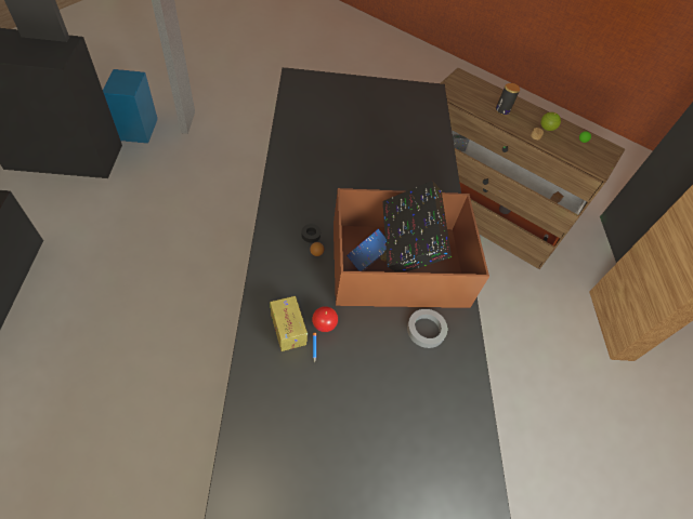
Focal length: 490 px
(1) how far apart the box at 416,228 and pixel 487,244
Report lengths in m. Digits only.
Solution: 1.35
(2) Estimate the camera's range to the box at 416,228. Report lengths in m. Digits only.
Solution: 1.32
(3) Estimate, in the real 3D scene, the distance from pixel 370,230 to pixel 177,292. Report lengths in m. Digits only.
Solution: 1.09
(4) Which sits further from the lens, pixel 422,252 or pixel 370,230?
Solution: pixel 370,230
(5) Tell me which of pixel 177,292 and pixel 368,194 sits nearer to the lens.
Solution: pixel 368,194
